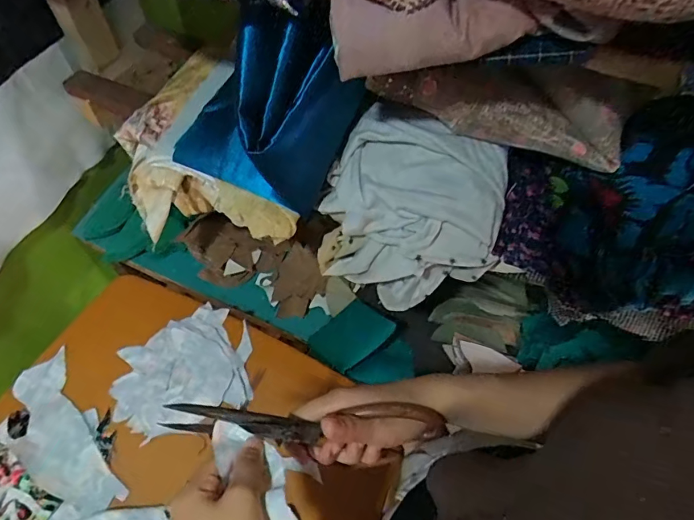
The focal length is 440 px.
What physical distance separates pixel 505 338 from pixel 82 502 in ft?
1.991

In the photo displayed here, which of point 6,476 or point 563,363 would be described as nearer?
point 6,476

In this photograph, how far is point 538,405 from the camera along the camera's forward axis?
0.353m

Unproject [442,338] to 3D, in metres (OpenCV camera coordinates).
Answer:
(0.146, 0.122, 0.703)

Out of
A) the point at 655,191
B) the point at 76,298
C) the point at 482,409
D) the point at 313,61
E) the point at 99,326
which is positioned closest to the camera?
the point at 482,409

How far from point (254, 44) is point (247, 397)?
0.408 meters

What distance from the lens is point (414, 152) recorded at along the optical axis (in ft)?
1.515

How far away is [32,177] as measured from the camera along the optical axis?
28.05 inches

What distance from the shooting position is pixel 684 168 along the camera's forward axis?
17.35 inches

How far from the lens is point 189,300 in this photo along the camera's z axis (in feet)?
2.571

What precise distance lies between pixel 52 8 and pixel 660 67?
72.3cm

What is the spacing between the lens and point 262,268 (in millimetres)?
766

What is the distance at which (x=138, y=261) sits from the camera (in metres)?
0.742

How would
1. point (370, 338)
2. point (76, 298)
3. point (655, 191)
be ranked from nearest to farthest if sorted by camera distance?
point (655, 191), point (370, 338), point (76, 298)

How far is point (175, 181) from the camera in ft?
1.771

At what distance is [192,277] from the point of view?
2.435ft

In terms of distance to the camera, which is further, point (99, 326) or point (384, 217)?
point (99, 326)

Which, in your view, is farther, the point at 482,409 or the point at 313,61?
the point at 313,61

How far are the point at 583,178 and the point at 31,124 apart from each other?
2.623 feet

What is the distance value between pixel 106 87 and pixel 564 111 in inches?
23.62

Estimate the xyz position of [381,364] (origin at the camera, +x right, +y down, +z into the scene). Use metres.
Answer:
(0.046, 0.147, 0.632)

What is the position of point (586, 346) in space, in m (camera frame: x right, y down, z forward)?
(0.343, 0.125, 0.673)

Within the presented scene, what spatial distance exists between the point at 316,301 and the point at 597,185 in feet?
1.394
